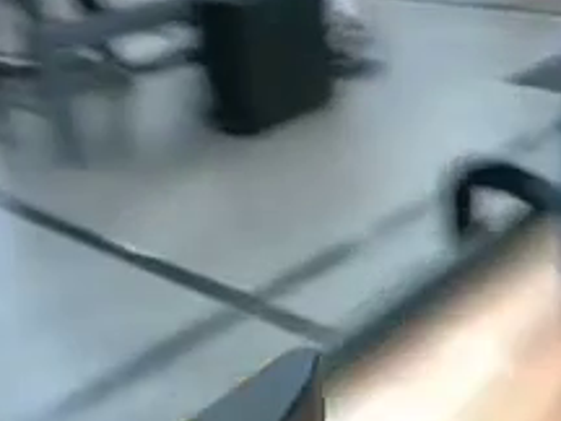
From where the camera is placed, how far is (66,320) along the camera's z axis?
2293mm

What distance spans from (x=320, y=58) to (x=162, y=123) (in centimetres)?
73.2

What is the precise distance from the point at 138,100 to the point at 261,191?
1.357 meters

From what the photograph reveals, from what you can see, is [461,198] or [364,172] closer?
[461,198]

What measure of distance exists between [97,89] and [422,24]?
1.751m

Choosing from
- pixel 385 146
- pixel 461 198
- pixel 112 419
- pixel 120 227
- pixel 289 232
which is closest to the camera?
pixel 461 198

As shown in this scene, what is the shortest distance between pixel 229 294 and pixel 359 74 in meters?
1.963

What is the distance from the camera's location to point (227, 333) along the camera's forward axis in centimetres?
210.6

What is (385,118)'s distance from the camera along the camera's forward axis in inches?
131.27

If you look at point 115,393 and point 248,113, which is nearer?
point 115,393

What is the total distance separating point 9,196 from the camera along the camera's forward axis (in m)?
3.139

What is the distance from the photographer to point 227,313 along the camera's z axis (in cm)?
219.9

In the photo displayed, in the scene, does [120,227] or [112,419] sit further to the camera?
[120,227]

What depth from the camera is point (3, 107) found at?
4.030 metres

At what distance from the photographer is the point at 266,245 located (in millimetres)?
2475

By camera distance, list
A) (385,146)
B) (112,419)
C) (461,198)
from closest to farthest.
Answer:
(461,198) < (112,419) < (385,146)

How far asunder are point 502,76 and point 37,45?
186.7cm

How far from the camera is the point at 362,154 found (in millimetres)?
3017

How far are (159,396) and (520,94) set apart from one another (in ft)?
6.957

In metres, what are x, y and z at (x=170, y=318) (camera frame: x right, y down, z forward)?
(-0.270, 0.277, 2.220)

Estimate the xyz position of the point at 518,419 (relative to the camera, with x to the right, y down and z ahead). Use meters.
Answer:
(0.133, 0.117, 0.452)

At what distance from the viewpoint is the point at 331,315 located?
2071 mm

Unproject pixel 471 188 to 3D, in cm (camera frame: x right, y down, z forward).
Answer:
(15.8, -1.8, 68.1)
